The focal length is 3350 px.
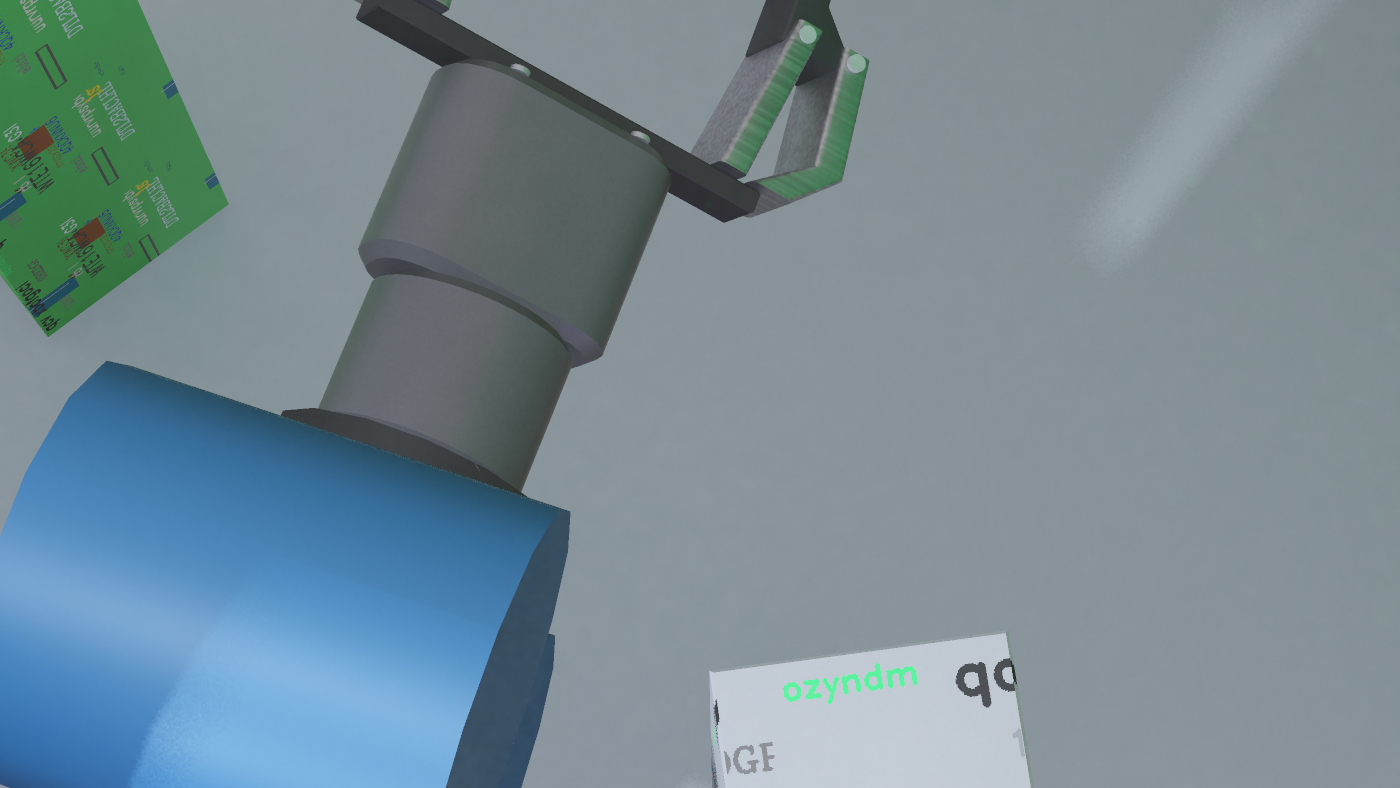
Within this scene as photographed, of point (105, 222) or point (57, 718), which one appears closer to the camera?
point (57, 718)

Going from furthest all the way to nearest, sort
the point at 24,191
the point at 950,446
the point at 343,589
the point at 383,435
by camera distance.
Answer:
1. the point at 950,446
2. the point at 24,191
3. the point at 383,435
4. the point at 343,589

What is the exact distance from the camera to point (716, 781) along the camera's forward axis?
2.907 ft

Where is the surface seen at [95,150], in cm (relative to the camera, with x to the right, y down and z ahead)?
(-16.8, -6.8, 93.0)

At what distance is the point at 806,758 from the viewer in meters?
0.784

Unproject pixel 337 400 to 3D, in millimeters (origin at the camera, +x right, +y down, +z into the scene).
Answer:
(-83, 1, 767)

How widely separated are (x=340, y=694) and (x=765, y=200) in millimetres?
248

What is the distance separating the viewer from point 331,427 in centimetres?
75.3

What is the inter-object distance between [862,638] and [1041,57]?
19.3 cm

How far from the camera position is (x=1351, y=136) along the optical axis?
103.4 cm

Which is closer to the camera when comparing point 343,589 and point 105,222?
point 343,589

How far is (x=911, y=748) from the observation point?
2.573ft

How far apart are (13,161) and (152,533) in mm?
302

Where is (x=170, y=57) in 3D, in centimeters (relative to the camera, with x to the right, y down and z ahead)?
(-16.5, -10.5, 104.4)

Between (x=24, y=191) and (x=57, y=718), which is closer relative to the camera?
(x=57, y=718)

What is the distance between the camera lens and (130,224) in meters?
0.990

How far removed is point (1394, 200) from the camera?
102.9 centimetres

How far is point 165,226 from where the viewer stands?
3.314 ft

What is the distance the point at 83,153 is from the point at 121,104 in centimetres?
2.0

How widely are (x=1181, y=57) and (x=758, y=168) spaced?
137mm

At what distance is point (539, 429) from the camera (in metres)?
0.778

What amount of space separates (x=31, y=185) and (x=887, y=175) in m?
0.266

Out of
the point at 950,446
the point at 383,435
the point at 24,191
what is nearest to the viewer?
the point at 383,435
